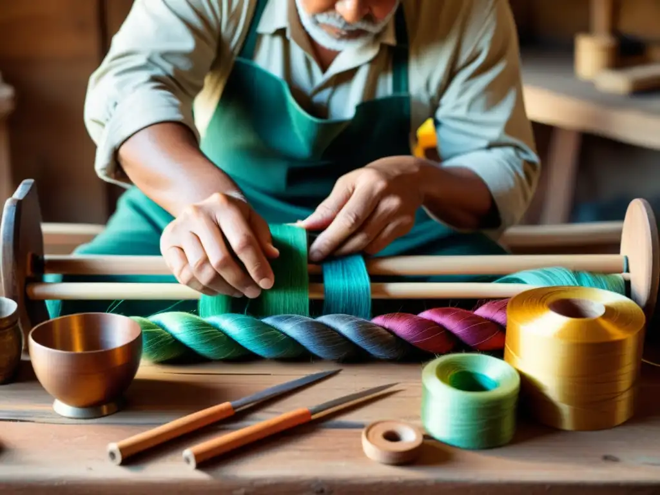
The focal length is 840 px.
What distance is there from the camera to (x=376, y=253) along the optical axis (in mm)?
1229

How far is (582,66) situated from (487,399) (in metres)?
1.67

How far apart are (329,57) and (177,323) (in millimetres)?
582

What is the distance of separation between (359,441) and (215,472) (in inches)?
6.2

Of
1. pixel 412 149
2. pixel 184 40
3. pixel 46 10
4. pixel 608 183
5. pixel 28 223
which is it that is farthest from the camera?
pixel 608 183

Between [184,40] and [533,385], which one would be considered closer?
[533,385]

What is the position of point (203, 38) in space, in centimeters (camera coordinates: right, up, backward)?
(-20, 33, -135)

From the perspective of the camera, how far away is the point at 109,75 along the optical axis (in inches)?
51.9

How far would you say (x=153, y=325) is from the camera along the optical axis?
102 cm

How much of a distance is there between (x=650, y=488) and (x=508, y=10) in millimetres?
914

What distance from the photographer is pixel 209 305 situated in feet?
3.53

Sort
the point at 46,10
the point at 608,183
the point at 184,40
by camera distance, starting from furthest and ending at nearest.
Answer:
the point at 608,183 → the point at 46,10 → the point at 184,40

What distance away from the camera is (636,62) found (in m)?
2.35

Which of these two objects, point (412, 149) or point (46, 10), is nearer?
point (412, 149)

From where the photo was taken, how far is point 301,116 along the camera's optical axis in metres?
1.37

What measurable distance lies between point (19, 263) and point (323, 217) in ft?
1.29

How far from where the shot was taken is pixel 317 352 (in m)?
1.04

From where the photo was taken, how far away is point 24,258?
3.48 ft

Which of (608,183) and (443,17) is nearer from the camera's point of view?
(443,17)

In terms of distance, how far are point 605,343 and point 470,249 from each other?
515mm

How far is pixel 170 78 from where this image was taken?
1331mm

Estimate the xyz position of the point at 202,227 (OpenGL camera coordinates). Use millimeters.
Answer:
(-158, 24, -1037)

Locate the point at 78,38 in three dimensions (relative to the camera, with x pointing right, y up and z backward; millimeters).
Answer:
(-668, 555, -2229)
